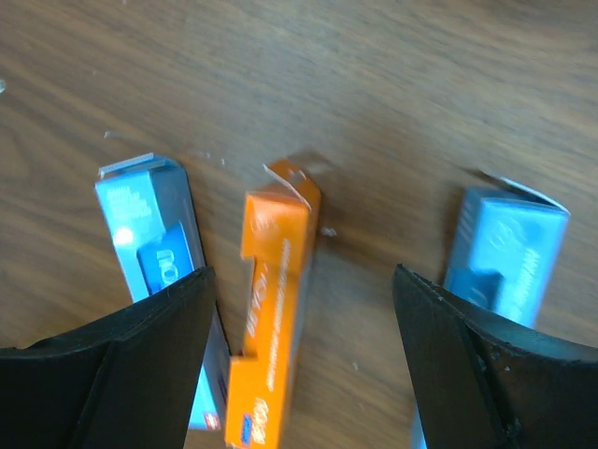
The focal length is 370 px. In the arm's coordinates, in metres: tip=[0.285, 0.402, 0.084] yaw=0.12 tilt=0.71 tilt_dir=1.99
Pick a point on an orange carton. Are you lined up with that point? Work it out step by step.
Orange carton: at (281, 210)
Going straight down, the gripper lands at: (331, 238)
Gap right in the image ≈ -0.016 m
Gap up in the image ≈ 0.022 m
Image right, in the arm's axes = (cos(yaw), sin(yaw)) = (cos(0.12), sin(0.12)) = (0.993, 0.120)
Image up, in the arm's axes = (-sin(yaw), cos(yaw)) = (-0.120, 0.993)
Move = gap right · image right + gap up · image up = -0.016 · (0.993, 0.120) + 0.022 · (-0.120, 0.993) = (-0.019, 0.020) m
Target = tip + move = (0.285, 0.402) + (-0.019, 0.020) = (0.266, 0.422) m
Distance to move = √((-0.019)² + 0.020²) = 0.028 m
Lined up (within 0.02 m)? 0.028 ≥ 0.02, so no
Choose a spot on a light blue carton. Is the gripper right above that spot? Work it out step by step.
Light blue carton: at (144, 195)
Going straight down, the gripper lands at: (331, 238)
Gap right in the image ≈ -0.095 m
Gap up in the image ≈ 0.027 m
Image right, in the arm's axes = (cos(yaw), sin(yaw)) = (cos(0.12), sin(0.12)) = (0.993, 0.120)
Image up, in the arm's axes = (-sin(yaw), cos(yaw)) = (-0.120, 0.993)
Move = gap right · image right + gap up · image up = -0.095 · (0.993, 0.120) + 0.027 · (-0.120, 0.993) = (-0.098, 0.015) m
Target = tip + move = (0.285, 0.402) + (-0.098, 0.015) = (0.187, 0.417) m
Distance to move = √((-0.098)² + 0.015²) = 0.099 m
Lined up (within 0.02 m)? 0.099 ≥ 0.02, so no
